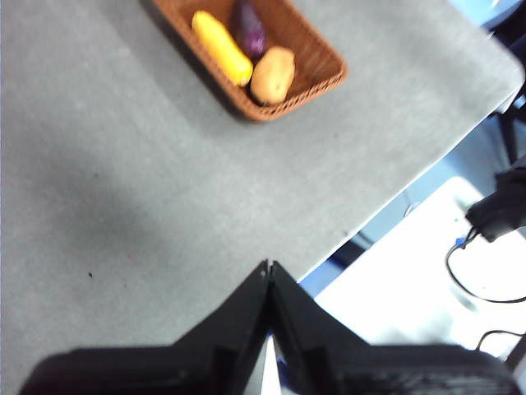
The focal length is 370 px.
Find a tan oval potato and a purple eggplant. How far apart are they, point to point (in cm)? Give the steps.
Tan oval potato: at (273, 76), depth: about 52.3 cm
Purple eggplant: at (251, 36), depth: about 55.8 cm
Gap across the image: about 7.7 cm
Depth gap = 55.8 - 52.3 = 3.5 cm
Total distance = sqrt(gap across the image^2 + depth gap^2) = sqrt(7.7^2 + 3.5^2) = 8.5 cm
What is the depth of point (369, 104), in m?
0.623
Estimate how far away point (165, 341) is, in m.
0.401
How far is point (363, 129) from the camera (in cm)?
59.8
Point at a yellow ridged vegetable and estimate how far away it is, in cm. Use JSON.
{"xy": [214, 36], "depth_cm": 53.7}
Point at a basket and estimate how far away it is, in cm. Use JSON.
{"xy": [320, 67], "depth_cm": 58.1}
